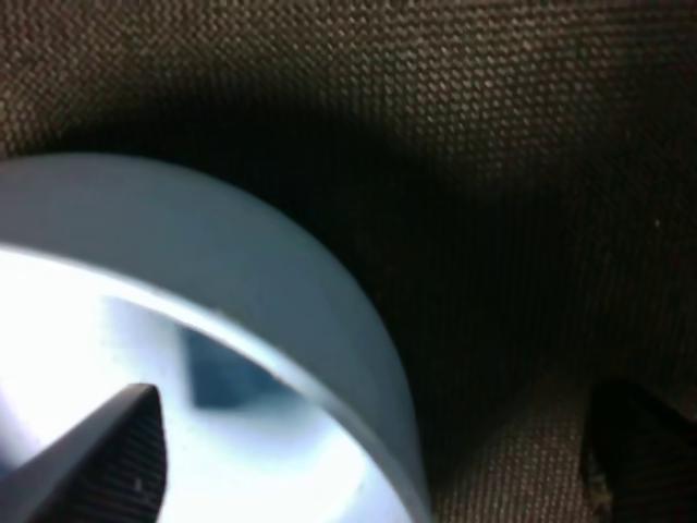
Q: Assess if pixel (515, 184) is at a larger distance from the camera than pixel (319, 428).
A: no
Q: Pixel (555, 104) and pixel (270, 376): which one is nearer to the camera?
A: pixel (555, 104)
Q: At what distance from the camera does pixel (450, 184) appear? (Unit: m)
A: 0.120 meters
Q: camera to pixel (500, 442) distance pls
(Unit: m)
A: 0.143 meters
